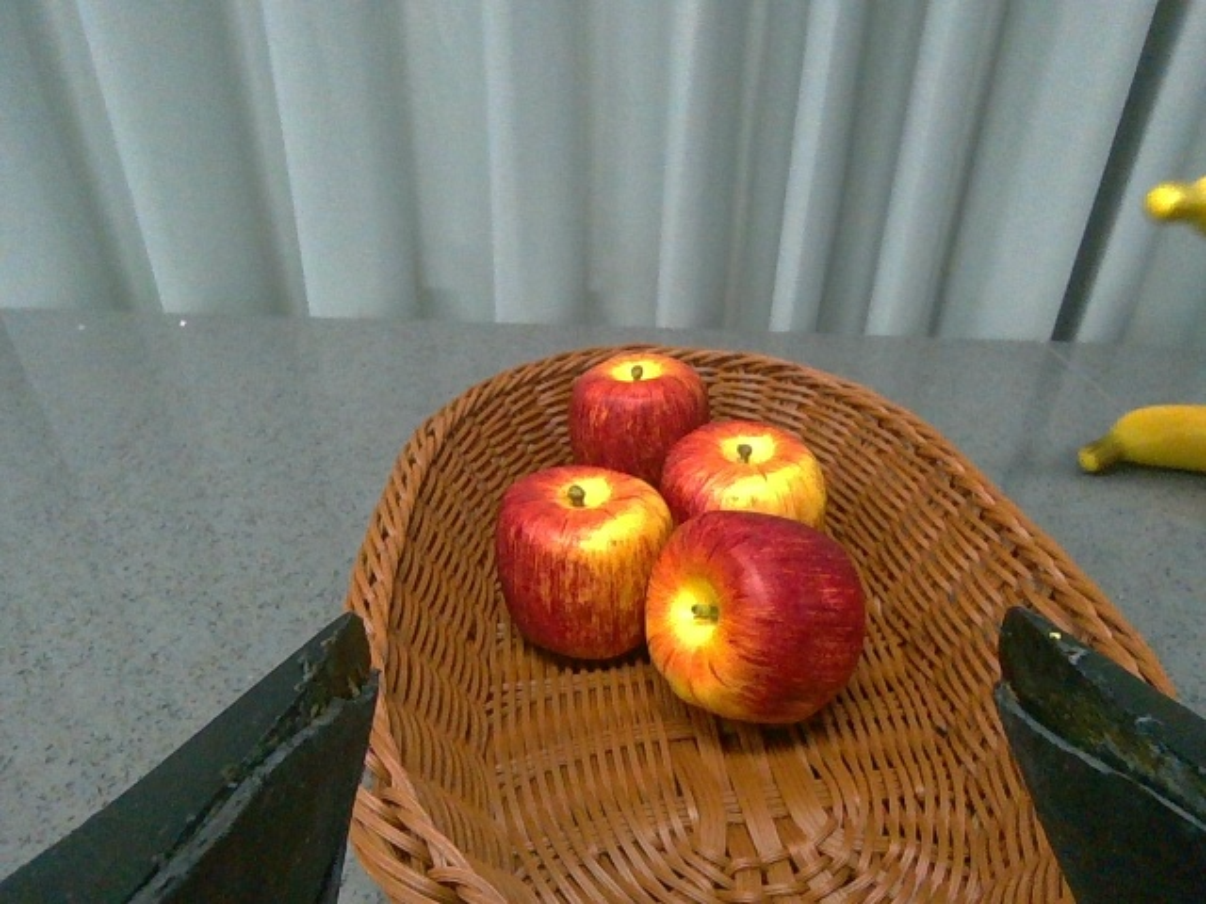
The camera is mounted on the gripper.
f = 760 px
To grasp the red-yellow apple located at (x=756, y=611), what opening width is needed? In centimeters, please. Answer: 6.9 cm
